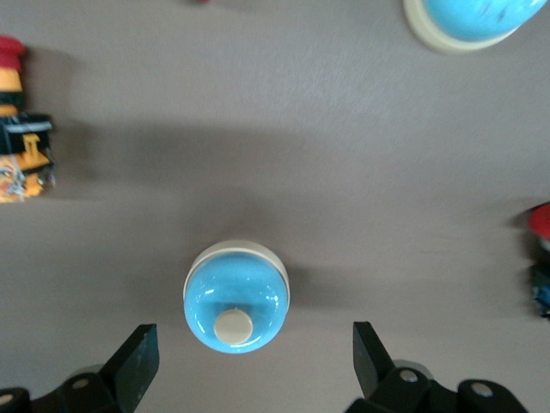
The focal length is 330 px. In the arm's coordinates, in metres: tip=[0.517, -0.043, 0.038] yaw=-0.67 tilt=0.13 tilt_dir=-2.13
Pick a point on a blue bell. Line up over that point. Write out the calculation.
Blue bell: pixel (236, 297)
Where the gripper would land: (255, 322)
Offset right in the image: about -0.010 m
Offset up in the image: about 0.011 m
Image right, in the arm's axes = (cos(yaw), sin(yaw)) = (cos(-0.67), sin(-0.67)) = (0.784, -0.621)
Image up, in the arm's axes = (-sin(yaw), cos(yaw)) = (0.621, 0.784)
Move = offset right * image right + offset up * image up = -0.010 * (0.784, -0.621) + 0.011 * (0.621, 0.784) = (-0.001, 0.015) m
Goal = tip + move = (0.517, -0.043) + (-0.001, 0.015) = (0.516, -0.028) m
Length of the move = sqrt((-0.001)^2 + 0.015^2) = 0.015 m
Already lined up (within 0.02 m)? 0.015 < 0.02, so yes
